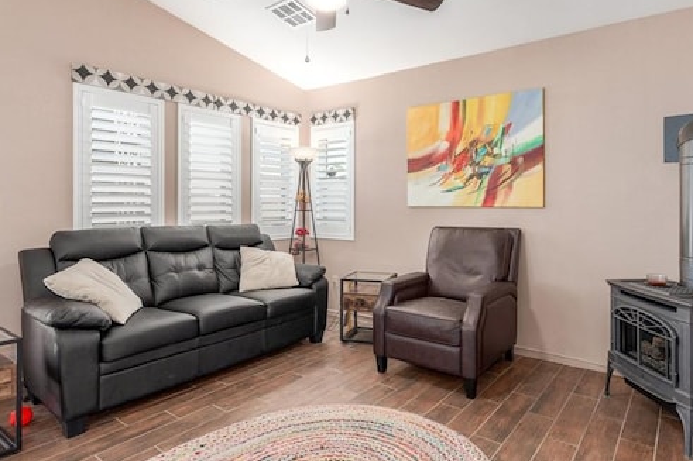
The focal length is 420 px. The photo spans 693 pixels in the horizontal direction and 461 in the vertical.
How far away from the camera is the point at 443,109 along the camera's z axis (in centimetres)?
390

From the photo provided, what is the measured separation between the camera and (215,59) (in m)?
4.17

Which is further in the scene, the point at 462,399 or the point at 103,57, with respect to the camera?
the point at 103,57

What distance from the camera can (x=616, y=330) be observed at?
8.94ft

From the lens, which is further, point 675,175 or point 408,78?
point 408,78

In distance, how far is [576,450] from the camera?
2233 millimetres

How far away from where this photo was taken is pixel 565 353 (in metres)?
3.37

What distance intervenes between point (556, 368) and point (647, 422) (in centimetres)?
84

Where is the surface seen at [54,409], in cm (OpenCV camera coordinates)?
(-161, 98, 253)

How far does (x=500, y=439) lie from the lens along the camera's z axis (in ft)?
7.74

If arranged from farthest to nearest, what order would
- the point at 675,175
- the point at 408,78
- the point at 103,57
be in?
1. the point at 408,78
2. the point at 103,57
3. the point at 675,175

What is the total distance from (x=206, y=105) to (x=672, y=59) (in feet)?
12.6

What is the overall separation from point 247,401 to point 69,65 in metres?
2.77

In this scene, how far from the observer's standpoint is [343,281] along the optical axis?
4.01m

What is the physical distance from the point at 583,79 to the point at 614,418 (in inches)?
94.5

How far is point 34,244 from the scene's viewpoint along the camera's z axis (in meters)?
3.17

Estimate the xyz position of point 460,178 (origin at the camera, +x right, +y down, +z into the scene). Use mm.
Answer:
(1061, -486, 3828)

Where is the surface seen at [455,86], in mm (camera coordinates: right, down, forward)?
(1025, -1354, 3843)

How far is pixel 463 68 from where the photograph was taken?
3.77 metres

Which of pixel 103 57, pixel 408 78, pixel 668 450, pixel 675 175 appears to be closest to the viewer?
pixel 668 450

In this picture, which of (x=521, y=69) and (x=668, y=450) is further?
(x=521, y=69)

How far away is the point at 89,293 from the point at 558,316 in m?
3.35

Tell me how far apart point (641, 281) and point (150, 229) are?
12.0 ft
